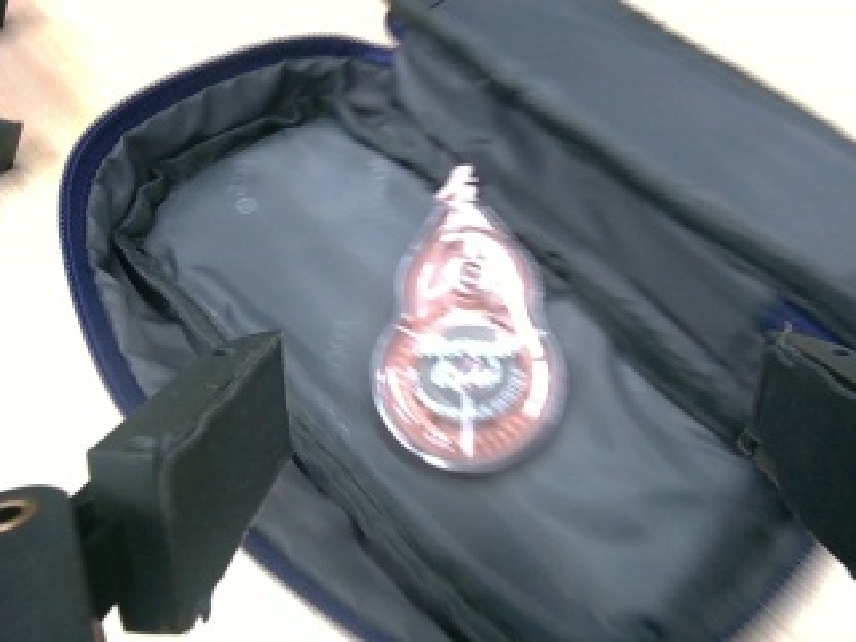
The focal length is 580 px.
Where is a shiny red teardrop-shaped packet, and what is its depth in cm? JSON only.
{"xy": [466, 349], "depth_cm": 17.3}
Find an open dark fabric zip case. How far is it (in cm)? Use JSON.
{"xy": [707, 172], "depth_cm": 16.0}
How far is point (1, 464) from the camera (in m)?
0.175
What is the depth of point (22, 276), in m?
0.205
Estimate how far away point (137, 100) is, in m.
0.173
